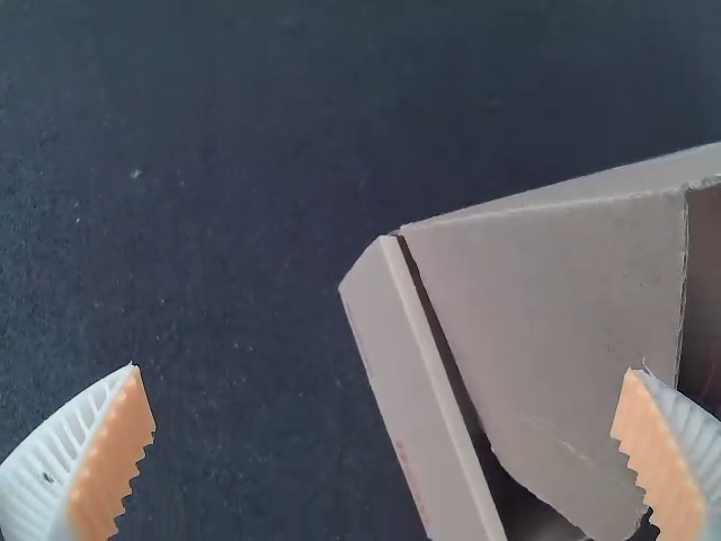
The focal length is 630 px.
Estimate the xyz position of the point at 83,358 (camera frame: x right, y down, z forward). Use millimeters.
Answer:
(-135, 34, 243)

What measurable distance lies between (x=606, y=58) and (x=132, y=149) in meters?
0.29

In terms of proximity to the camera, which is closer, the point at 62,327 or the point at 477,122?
the point at 62,327

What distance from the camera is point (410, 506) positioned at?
0.27 meters

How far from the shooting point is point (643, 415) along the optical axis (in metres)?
0.11

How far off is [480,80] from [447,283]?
0.604 feet

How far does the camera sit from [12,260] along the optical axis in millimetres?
242

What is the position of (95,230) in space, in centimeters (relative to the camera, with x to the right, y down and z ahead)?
(-13.5, -2.4, 25.7)

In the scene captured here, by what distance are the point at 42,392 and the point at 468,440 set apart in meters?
0.19

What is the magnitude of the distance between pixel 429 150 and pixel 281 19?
10.9 centimetres

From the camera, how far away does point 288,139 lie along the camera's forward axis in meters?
0.29

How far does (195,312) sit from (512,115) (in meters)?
0.20

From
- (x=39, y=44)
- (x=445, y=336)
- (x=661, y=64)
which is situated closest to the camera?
(x=445, y=336)

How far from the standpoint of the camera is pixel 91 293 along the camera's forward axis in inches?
9.87

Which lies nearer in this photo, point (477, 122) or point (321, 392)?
point (321, 392)

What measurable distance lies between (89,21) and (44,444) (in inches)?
10.71

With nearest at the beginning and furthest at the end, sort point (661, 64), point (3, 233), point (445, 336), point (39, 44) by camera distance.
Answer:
1. point (445, 336)
2. point (3, 233)
3. point (39, 44)
4. point (661, 64)

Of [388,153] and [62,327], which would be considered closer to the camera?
[62,327]

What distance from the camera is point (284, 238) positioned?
0.28m

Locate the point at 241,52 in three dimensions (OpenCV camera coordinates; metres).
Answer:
(-0.076, -0.119, 0.294)

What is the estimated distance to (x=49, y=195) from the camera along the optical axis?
253 mm

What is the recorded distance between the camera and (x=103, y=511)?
0.10 m

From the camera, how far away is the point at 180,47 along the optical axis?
28.6 cm
